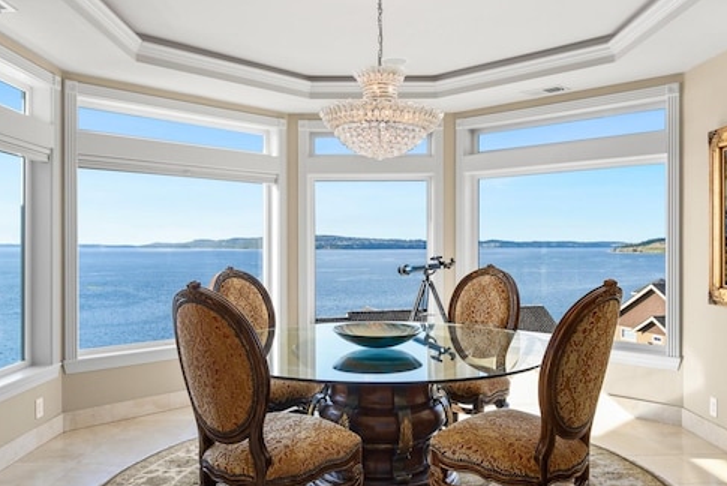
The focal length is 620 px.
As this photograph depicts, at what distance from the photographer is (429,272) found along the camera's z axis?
4.24 meters

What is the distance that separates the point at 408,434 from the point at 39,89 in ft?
10.6

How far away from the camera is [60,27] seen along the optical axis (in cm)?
331

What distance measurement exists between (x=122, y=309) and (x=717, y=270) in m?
4.14

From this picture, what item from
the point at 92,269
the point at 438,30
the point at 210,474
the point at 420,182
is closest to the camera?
the point at 210,474

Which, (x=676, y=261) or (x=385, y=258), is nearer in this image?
(x=676, y=261)

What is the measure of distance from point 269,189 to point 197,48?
1545 millimetres

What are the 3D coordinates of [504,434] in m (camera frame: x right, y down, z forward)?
(0.55, 0.75, 2.43)

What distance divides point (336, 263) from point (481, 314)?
1948 millimetres

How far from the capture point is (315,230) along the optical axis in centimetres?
551

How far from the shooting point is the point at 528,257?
522 cm

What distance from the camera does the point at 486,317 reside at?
154 inches

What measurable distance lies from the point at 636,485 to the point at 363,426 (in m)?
1.47

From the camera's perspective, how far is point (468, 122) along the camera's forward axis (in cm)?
529

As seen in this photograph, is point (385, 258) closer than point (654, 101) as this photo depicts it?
No

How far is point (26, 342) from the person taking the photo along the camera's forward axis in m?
4.06

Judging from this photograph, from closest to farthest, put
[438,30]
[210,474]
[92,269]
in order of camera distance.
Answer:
[210,474], [438,30], [92,269]

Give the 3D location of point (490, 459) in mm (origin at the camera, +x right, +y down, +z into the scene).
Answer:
(484, 821, 2354)

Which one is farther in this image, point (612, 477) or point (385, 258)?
point (385, 258)

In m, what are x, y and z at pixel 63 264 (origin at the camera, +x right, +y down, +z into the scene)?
(-2.05, 0.15, 4.25)

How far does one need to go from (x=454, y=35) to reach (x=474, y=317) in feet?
5.91

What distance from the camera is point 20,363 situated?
13.1 feet

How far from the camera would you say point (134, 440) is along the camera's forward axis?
157 inches
